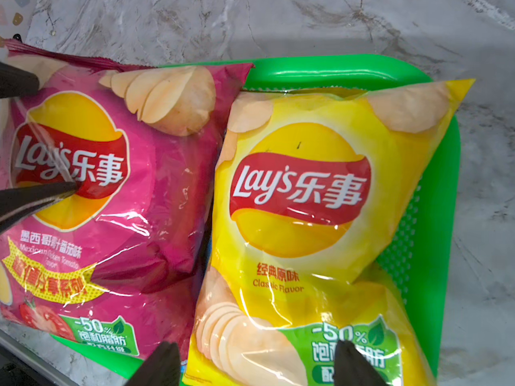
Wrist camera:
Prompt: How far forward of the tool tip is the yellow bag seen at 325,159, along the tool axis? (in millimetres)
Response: 77

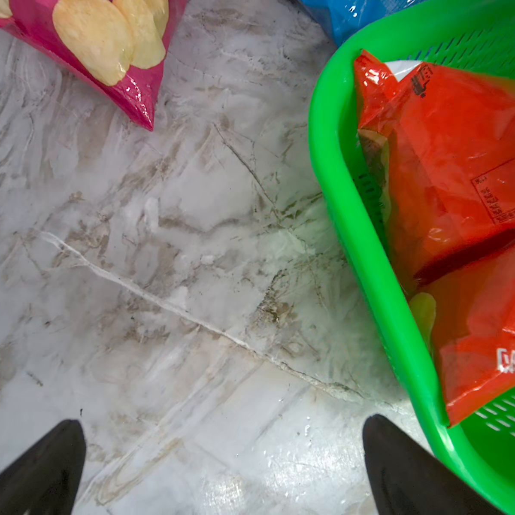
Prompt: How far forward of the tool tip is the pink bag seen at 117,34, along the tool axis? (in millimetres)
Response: 190

